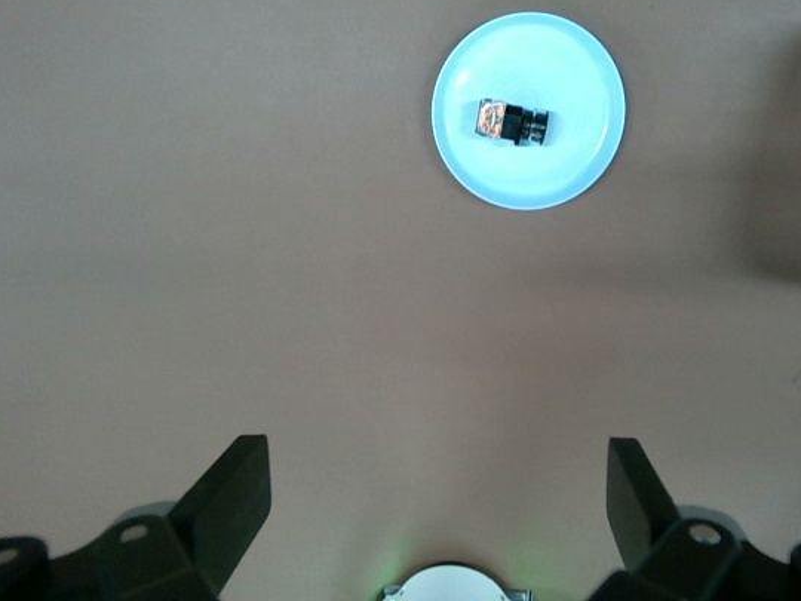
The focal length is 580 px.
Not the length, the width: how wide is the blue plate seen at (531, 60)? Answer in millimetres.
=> That'd be about 186 millimetres.
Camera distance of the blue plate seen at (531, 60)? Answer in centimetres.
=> I'd say 55.3 centimetres.
